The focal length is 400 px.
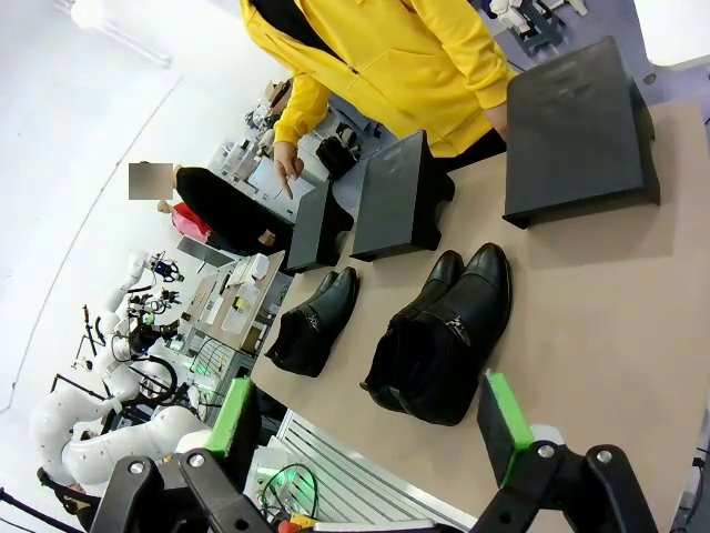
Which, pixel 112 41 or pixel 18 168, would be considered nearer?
pixel 18 168

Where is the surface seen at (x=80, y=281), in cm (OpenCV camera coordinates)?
(-327.5, 8.7, 399.2)

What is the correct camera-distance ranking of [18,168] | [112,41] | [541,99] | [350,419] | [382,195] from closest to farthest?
[541,99], [350,419], [382,195], [18,168], [112,41]

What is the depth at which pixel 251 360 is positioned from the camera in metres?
2.082

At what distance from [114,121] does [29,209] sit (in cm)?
154.5

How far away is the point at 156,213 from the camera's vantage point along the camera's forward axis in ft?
14.938

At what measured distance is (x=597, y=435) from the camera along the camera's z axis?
0.341 metres

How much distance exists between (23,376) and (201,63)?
14.883 ft

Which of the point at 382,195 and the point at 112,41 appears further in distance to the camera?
the point at 112,41

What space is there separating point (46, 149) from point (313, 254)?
4732 millimetres

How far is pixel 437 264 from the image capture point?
2.140 feet

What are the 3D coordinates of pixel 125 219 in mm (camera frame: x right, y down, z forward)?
(-2816, -671, 4333)

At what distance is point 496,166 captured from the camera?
70.7cm

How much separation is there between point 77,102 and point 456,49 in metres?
5.193

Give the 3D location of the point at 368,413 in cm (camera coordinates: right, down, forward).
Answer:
(2.2, 24.4, 67.4)

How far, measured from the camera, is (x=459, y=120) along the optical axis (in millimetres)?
874

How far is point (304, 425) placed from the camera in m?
1.092

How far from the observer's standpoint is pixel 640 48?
1.453m

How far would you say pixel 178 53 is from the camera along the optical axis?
4.353 metres

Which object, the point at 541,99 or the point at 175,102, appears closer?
the point at 541,99

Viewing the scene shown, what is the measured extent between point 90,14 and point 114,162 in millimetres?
2274

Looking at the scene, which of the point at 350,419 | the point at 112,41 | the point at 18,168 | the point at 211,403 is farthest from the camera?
the point at 112,41

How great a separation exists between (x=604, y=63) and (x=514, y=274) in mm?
335
